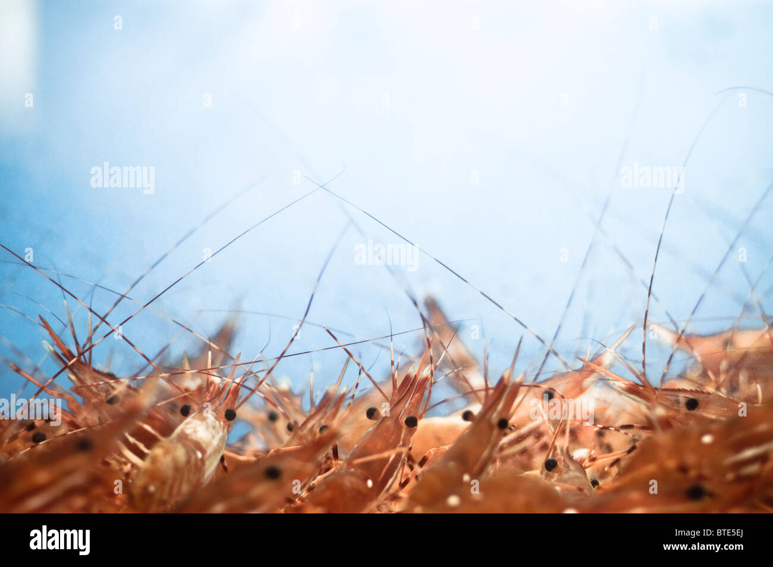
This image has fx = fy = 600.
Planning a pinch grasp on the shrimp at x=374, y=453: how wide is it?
about 2.1cm

